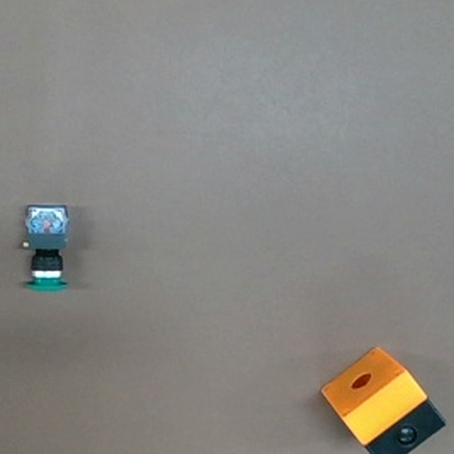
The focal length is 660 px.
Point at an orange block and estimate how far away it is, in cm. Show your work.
Location: (376, 390)
Endpoints: (343, 418), (405, 369)
Apparent size = √((405 − 343)² + (418 − 369)²) = 79 px
Physical size ≈ 7.0 cm
Distance = focal length × physical size / apparent size = 660 × 7.0 / 79 = 58.5 cm
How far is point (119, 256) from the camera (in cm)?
62.3
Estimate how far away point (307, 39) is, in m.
0.598
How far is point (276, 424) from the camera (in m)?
0.653
